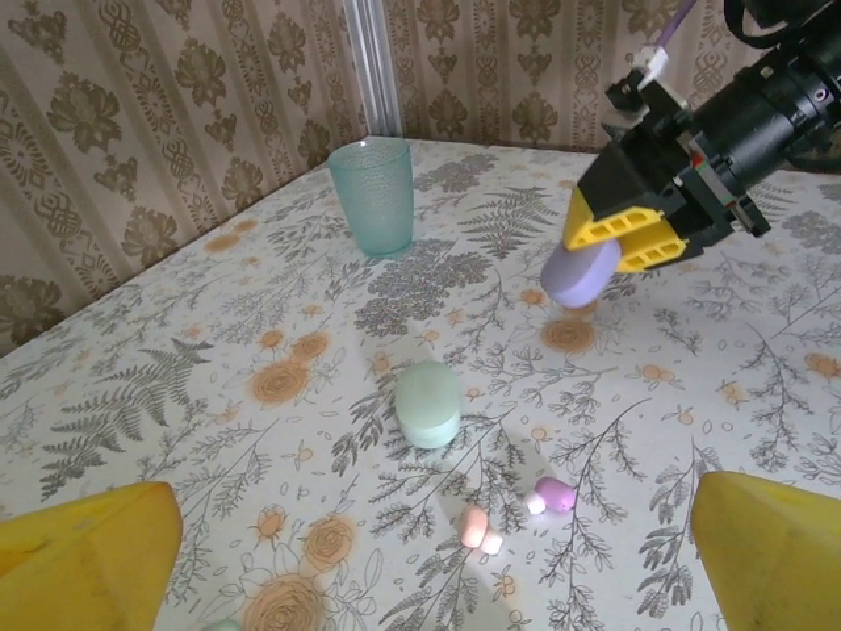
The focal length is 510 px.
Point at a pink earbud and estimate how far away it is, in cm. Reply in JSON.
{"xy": [475, 529], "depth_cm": 26.0}
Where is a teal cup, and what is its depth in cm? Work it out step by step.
Pixel: (372, 195)
Endpoints: (364, 141), (398, 251)
Size in pixels = √((398 − 364)² + (251 − 141)²) = 115 px
Actual size ≈ 11.2 cm
Depth = focal length × actual size / size in pixels = 510 × 11.2 / 115 = 49.7 cm
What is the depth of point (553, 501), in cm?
26.9
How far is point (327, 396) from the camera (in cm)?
36.8
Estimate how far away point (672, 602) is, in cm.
23.3
